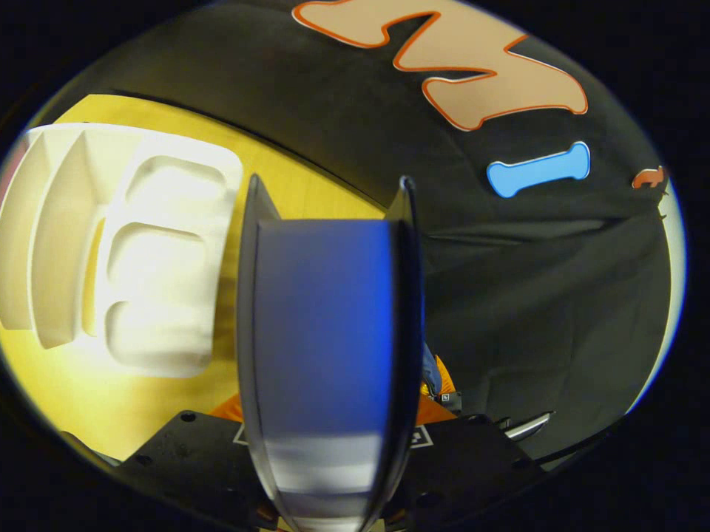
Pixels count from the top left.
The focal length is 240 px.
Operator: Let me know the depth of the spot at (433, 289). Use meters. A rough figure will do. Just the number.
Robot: 1.02
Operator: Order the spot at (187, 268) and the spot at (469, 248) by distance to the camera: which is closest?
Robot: spot at (187, 268)
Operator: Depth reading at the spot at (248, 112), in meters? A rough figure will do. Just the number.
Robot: 0.31
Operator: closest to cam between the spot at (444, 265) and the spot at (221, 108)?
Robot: spot at (221, 108)
